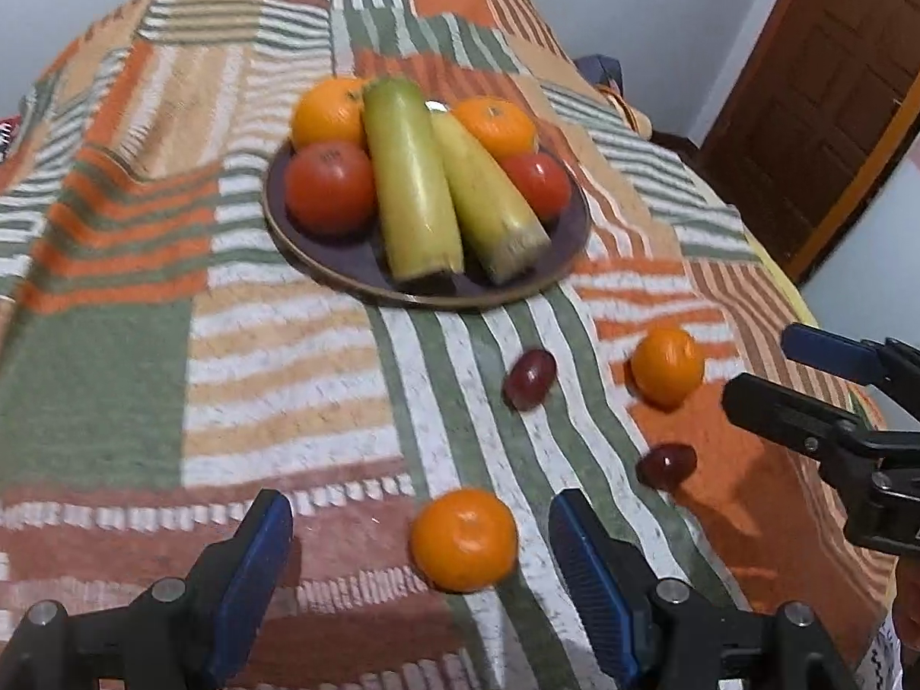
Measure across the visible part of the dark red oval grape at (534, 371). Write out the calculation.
True size ≈ 2.8 cm
Edge pixels: (512, 406), (548, 351)
Size in pixels = √((548 - 512)² + (406 - 351)²) = 66 px
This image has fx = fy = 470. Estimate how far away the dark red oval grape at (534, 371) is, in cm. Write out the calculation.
Depth = focal length × true size / size in pixels = 470 × 2.8 / 66 = 19.9 cm
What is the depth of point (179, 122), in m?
0.28
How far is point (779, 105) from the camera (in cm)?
127.0
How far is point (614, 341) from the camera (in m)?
0.22
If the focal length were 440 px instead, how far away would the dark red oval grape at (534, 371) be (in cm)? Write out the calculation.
Depth = focal length × true size / size in pixels = 440 × 2.8 / 66 = 18.7 cm
